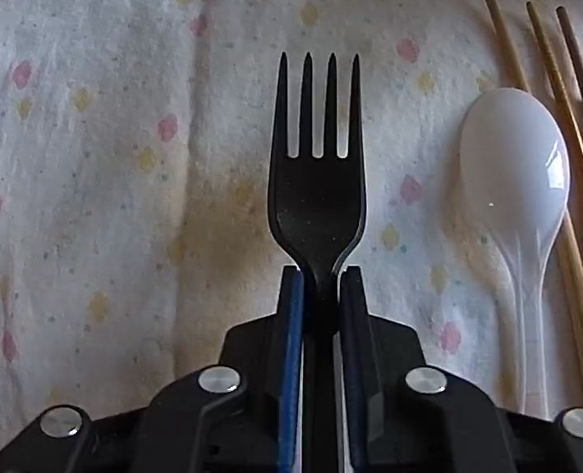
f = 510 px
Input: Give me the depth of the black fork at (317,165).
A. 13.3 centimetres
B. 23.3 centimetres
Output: A
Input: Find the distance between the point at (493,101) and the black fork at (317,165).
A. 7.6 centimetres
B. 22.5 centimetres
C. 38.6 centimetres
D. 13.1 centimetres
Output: A
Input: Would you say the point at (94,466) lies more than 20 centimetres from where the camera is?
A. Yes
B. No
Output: B
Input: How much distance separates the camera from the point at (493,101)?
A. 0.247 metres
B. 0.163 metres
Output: B
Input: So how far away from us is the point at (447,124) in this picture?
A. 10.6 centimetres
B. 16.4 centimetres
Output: B
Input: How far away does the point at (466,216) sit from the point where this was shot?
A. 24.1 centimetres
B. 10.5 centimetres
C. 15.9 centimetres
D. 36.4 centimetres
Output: C
